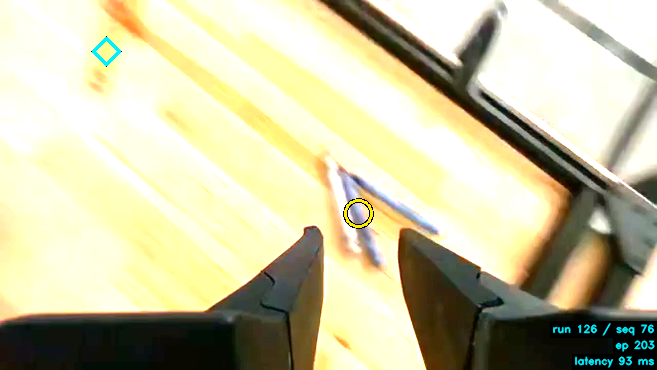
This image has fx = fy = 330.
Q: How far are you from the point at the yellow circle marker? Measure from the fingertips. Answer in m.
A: About 0.166 meters
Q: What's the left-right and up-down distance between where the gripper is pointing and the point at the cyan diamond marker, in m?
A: Left by 0.212 meters / up by 0.064 meters
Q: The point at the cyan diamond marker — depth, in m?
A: About 0.287 meters
